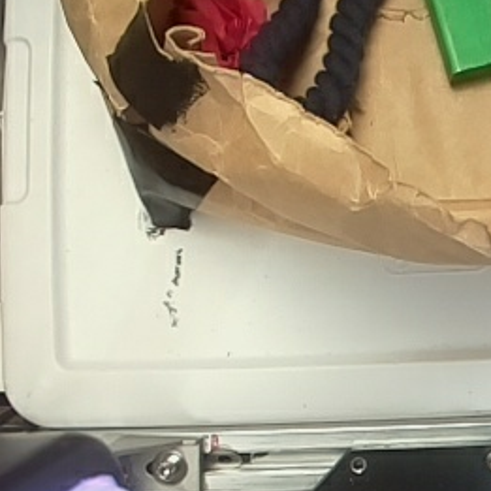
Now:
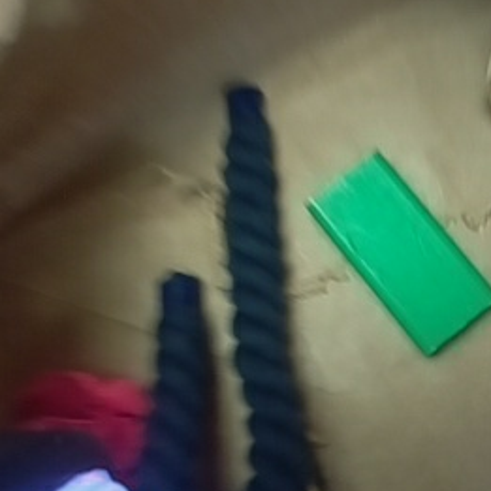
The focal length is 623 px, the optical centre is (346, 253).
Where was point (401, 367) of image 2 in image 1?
[431, 87]
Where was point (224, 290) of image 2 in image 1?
out of view
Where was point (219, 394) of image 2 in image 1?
[308, 46]
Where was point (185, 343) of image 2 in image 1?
out of view
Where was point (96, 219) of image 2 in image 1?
out of view
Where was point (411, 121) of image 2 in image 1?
out of view
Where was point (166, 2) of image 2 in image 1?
out of view
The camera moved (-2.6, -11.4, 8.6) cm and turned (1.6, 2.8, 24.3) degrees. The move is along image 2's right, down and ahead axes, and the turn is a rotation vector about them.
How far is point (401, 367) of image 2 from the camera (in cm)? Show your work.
In image 1: (431, 87)
Lens distortion: small
Corrected for the turn = (431, 87) rotated by (-1.6, -2.8, -24.3) degrees = (329, 92)
Disparity in y = 92 − 367 = -275 px
Pixels from centre = 92 − 253 = -161 px
Depth = (focal length × move down − pixels from centre × move ahead) ÷ disparity = (623 × (-11.4) − (-161) × 8.6) ÷ (-275) = (-7102.2 − (-1384.6)) ÷ (-275) = -5717.6 ÷ (-275) = 20.8 cm
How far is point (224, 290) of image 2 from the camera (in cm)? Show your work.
In image 1: out of view, so can't triangulate
Depth by eye ≈ 20.5 cm
